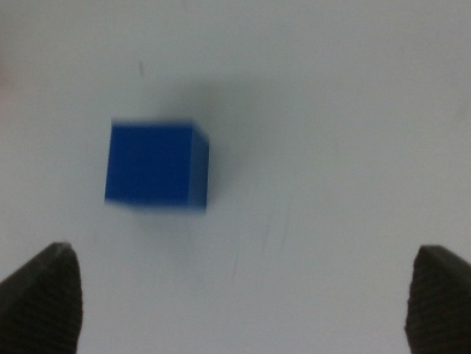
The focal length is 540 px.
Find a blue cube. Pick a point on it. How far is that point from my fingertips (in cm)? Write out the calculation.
Where the fingertips would meet: pixel (240, 286), depth ≈ 11.9 cm
Blue cube: pixel (155, 166), depth ≈ 30.8 cm
Forward = object depth − fingertip depth = 30.8 − 11.9 = 18.9 cm
Right of the fingertips ≈ -3.7 cm
Down from the fingertips ≈ -1.7 cm
Straight-line distance = √(forward² + right² + down²) = √(18.9² + (-3.7)² + (-1.7)²) = 19.3 cm
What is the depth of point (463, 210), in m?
0.321
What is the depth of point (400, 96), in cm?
34.4
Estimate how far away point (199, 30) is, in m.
0.380
